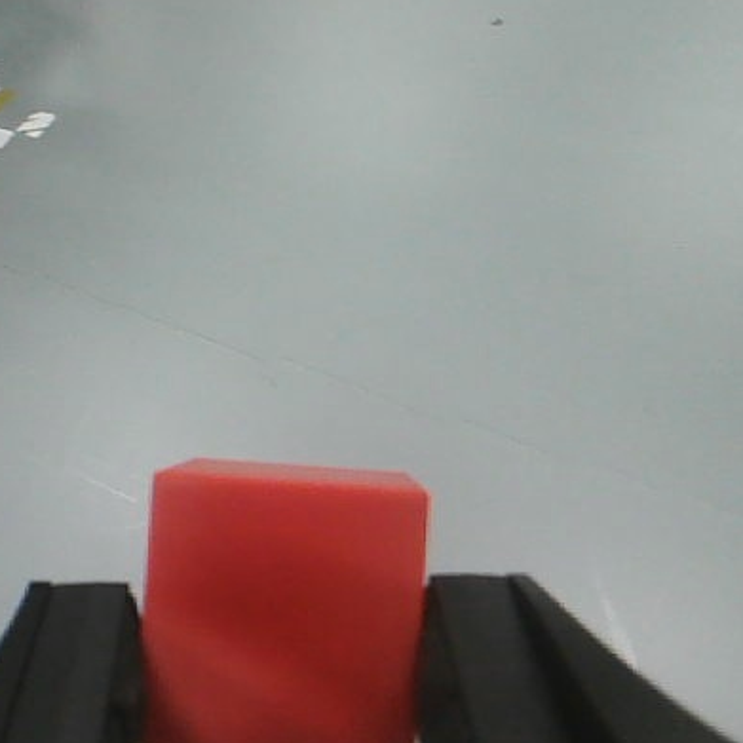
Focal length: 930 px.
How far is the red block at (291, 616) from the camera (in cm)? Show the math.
Physical size ~ 3.1 cm
Edge pixels: (146, 606), (421, 625)
Size in the image = sqrt((421 - 146)**2 + (625 - 606)**2) = 276 px
Depth = focal length * physical size / size in the image = 930 * 3.1 / 276 = 10.4 cm
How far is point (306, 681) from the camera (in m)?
0.106
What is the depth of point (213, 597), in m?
0.106
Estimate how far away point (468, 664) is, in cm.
9.6
